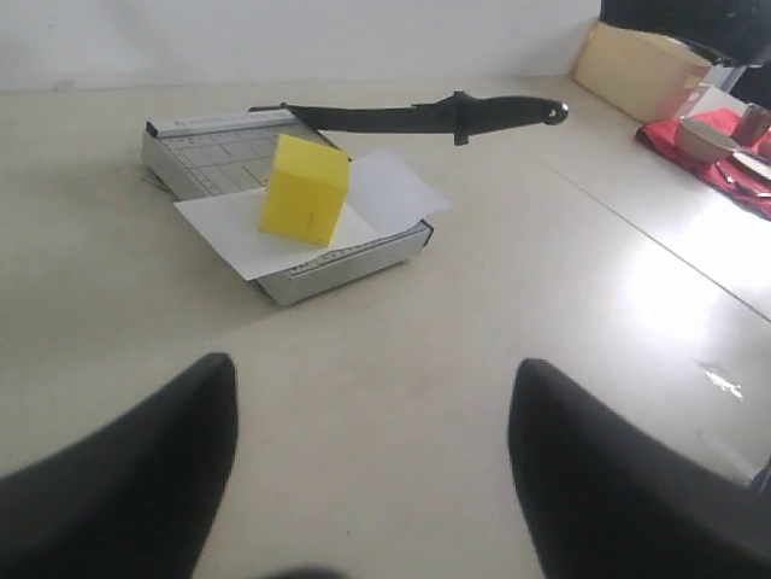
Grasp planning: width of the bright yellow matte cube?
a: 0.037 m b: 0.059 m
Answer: b: 0.059 m
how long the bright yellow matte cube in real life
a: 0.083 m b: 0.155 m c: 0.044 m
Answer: a: 0.083 m
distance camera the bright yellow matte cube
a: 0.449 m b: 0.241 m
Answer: a: 0.449 m
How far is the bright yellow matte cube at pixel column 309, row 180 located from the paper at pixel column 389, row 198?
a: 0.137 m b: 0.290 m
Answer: a: 0.137 m
